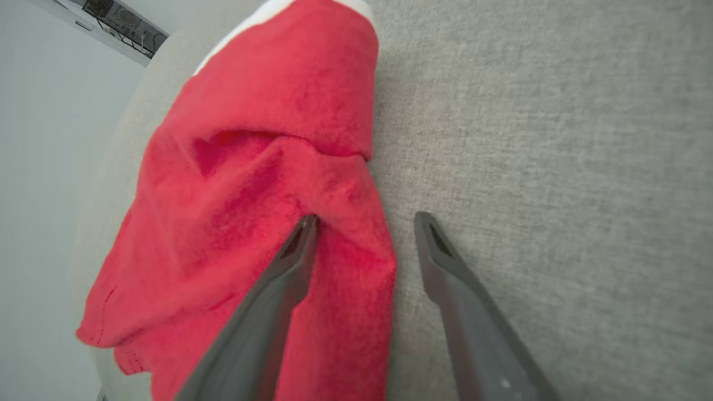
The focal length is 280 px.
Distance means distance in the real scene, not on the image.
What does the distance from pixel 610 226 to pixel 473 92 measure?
6.3cm

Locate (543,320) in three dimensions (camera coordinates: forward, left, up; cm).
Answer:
(7.3, -5.1, -3.3)

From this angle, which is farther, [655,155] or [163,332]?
[163,332]

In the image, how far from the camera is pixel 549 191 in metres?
0.081

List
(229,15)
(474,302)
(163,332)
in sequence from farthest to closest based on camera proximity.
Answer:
(229,15) → (163,332) → (474,302)

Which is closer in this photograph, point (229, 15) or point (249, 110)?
point (249, 110)

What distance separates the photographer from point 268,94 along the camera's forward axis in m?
0.093

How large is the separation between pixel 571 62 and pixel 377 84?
0.075 metres

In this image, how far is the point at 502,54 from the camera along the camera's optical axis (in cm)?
10.4

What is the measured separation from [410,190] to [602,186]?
0.186ft

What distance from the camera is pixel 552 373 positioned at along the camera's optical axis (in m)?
0.069

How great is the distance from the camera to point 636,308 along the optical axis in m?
0.065

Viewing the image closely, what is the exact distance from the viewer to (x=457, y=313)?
0.224 ft

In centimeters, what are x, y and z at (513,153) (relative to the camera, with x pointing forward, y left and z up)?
(9.0, -5.2, 1.5)

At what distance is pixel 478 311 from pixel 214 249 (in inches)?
4.03

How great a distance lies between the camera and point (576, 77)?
0.088 metres

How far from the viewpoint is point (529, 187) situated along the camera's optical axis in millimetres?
85
